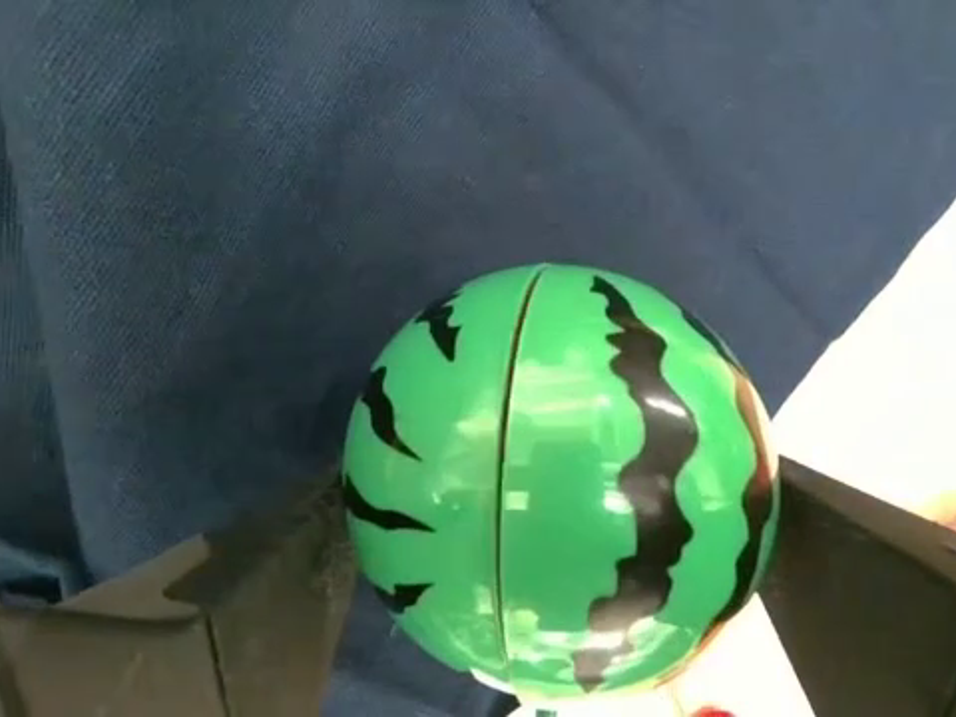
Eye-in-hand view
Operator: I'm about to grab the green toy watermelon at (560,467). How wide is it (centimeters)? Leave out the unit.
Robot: 5.4
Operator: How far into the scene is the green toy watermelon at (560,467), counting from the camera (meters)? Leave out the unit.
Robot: 0.071
